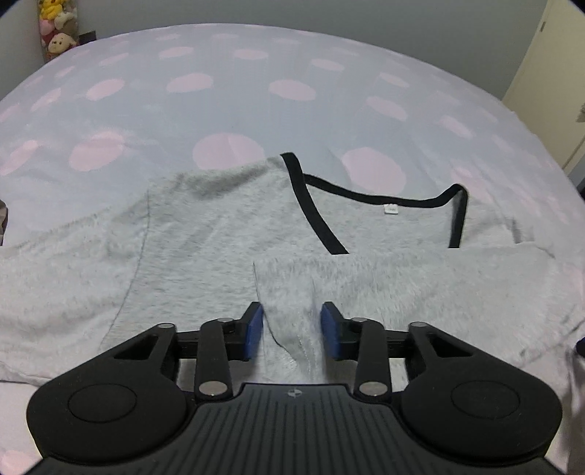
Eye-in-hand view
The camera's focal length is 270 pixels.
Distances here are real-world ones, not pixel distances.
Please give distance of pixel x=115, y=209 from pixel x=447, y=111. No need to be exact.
560 millimetres.
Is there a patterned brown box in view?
No.
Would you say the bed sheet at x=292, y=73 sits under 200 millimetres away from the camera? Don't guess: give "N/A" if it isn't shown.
No.
